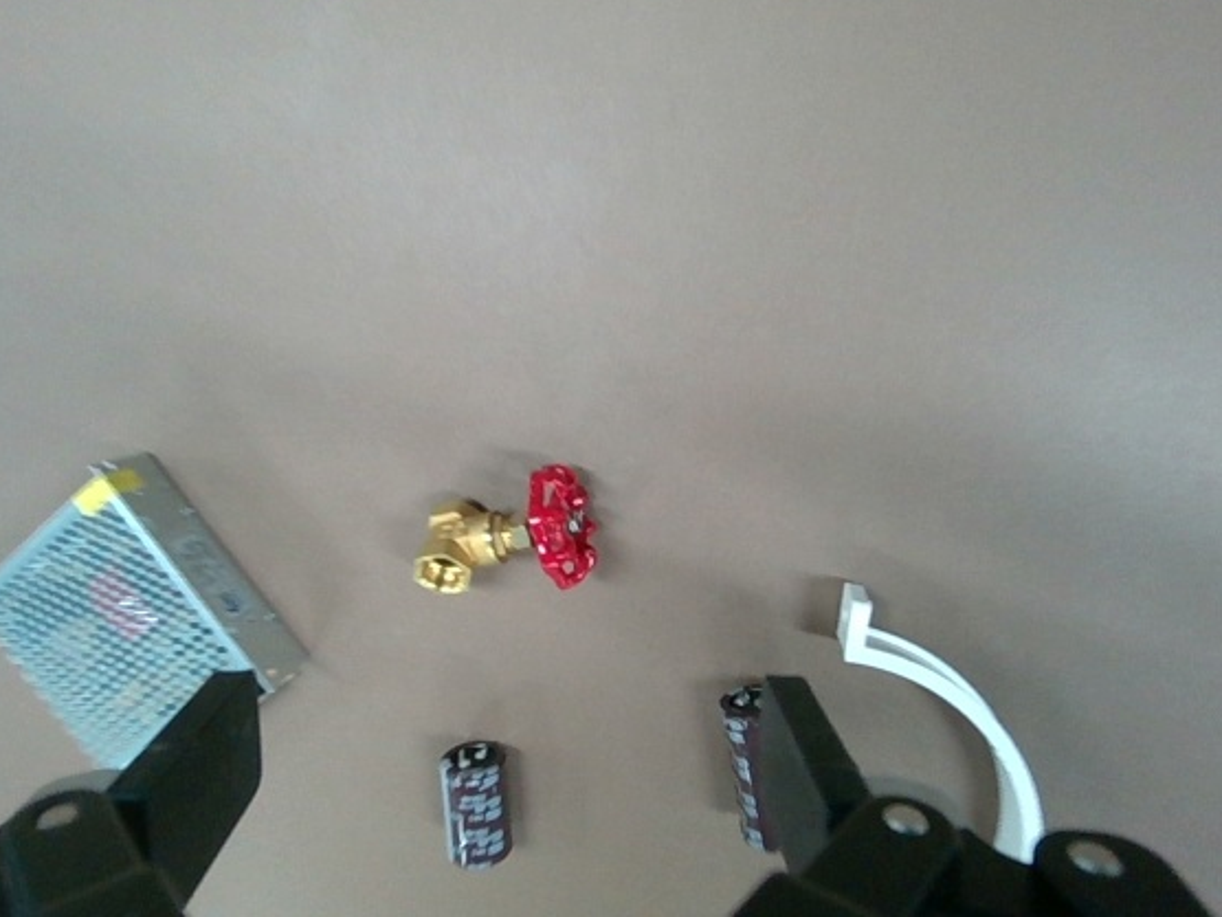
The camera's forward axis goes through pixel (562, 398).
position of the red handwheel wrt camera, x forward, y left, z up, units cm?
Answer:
33.9, 0.1, -5.1
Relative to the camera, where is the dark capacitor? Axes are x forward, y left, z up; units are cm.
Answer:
37.7, 3.9, -18.0
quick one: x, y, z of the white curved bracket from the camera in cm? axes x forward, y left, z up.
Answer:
33.8, -15.5, -11.6
